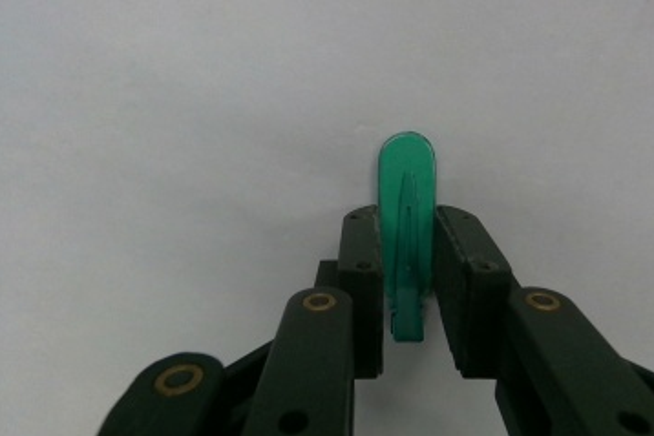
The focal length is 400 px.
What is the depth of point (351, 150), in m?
0.107
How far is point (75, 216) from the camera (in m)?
0.109
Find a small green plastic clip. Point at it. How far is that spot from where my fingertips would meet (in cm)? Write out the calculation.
Where the fingertips would meet: at (407, 241), depth ≈ 11.2 cm
Small green plastic clip: at (408, 227), depth ≈ 8.9 cm
Forward = object depth − fingertip depth = 8.9 − 11.2 = -2.3 cm
Right of the fingertips ≈ -0.2 cm
Down from the fingertips ≈ -0.5 cm
Distance = √(forward² + right² + down²) = √((-2.3)² + (-0.2)² + (-0.5)²) = 2.4 cm
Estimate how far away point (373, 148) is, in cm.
10.6
